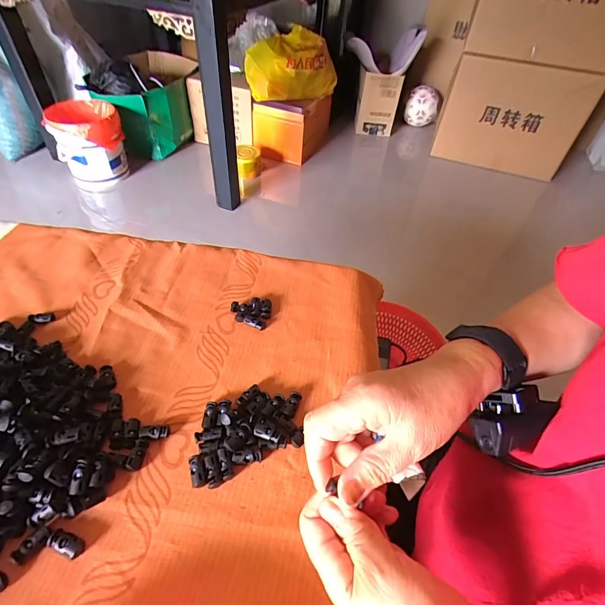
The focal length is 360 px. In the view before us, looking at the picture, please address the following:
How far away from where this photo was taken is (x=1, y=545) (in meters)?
0.287

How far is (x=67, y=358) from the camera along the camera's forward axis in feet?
1.342

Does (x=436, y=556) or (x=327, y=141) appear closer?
(x=436, y=556)

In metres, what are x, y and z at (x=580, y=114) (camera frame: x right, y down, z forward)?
(1.349, -0.914, 1.769)

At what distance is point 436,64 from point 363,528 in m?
2.660

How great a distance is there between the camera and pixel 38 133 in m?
1.589

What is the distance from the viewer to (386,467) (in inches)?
9.39

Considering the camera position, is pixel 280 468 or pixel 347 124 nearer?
pixel 280 468

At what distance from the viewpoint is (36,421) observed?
0.335 m

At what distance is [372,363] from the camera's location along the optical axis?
43.7 cm

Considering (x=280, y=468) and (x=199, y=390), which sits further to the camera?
(x=199, y=390)

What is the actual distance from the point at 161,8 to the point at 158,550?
49.82 inches

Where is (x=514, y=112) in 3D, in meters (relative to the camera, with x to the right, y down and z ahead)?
(1.049, -0.941, 1.805)

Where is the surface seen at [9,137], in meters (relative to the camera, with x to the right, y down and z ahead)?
(-1.266, -0.712, 1.577)

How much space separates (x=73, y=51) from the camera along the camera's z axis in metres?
1.558

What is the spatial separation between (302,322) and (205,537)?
0.818ft

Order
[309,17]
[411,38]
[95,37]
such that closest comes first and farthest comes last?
[309,17] < [95,37] < [411,38]

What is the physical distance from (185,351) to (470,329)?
0.307 meters

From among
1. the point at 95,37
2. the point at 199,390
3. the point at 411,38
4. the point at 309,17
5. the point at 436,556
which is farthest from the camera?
the point at 411,38

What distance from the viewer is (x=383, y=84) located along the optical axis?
201.0 centimetres

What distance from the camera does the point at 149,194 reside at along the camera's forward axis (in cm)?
159.1

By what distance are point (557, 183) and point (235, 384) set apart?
7.656ft

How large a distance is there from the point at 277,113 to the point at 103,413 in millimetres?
1575
